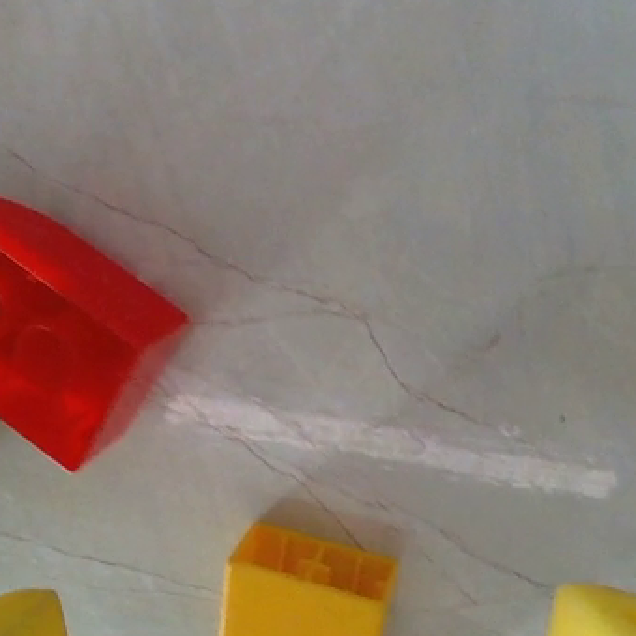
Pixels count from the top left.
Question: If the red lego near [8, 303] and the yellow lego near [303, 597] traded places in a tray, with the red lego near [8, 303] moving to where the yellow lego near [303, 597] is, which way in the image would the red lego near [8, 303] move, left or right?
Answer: right

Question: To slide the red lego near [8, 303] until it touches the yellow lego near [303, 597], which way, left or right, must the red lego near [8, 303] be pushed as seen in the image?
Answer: right

